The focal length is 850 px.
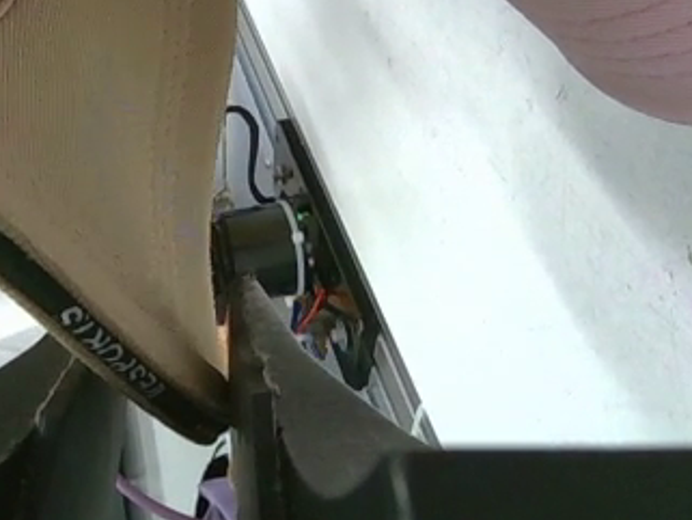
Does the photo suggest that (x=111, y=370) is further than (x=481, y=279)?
No

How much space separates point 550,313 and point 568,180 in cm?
4.9

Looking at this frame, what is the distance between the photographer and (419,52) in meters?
0.364

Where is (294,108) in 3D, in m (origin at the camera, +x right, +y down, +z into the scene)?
(-0.036, -0.105, 0.585)

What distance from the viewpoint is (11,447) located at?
2.78 inches

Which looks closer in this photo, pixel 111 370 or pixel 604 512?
pixel 604 512

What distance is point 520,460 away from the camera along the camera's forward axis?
0.036 m

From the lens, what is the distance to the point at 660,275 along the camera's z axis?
0.778 feet

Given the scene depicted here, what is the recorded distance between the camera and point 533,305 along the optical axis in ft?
1.007

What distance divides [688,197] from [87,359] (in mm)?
172

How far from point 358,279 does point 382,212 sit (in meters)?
0.076

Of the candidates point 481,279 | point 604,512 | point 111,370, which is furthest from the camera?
point 481,279

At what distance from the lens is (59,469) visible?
0.234ft

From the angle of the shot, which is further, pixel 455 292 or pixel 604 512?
pixel 455 292

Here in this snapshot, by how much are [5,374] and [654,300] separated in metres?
0.192

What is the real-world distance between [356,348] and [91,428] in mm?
418

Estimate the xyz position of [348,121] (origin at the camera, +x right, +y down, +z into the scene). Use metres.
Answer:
(0.001, -0.078, 0.477)

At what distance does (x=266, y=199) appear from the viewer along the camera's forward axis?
1.927ft

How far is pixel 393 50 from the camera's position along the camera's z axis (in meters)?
0.394

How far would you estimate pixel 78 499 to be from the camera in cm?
8.2

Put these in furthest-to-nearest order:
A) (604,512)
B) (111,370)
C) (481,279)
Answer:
(481,279) → (111,370) → (604,512)

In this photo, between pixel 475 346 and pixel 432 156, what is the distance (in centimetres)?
8.2

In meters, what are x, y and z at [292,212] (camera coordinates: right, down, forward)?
(-0.036, -0.031, 0.554)
